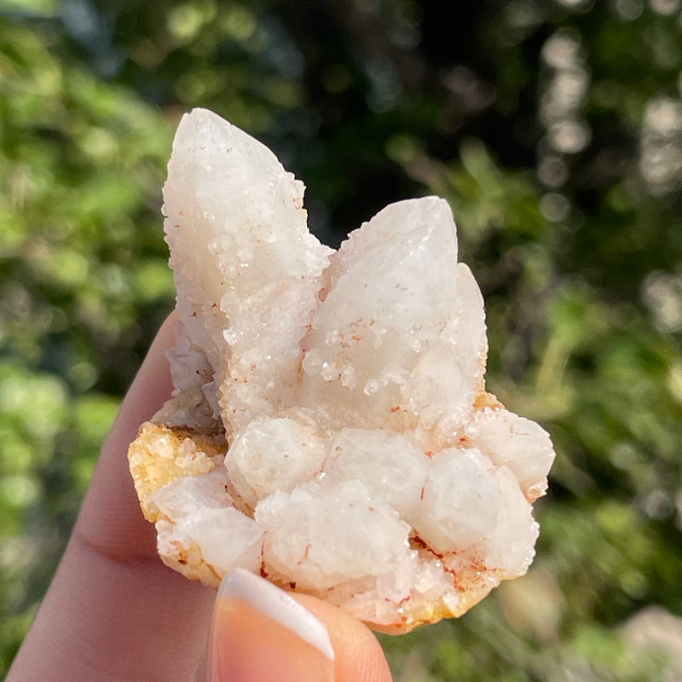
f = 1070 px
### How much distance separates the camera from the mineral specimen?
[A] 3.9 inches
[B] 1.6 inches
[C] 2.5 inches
A

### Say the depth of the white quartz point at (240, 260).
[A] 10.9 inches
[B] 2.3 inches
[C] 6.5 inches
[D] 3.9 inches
D

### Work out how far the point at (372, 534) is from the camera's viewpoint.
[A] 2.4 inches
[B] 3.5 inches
B

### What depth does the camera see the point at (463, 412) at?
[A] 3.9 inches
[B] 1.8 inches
A

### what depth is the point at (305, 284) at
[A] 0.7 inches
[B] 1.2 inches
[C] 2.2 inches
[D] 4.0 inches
D

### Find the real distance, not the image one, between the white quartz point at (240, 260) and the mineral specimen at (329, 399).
0.6 inches

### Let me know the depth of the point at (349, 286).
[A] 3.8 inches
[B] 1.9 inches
A

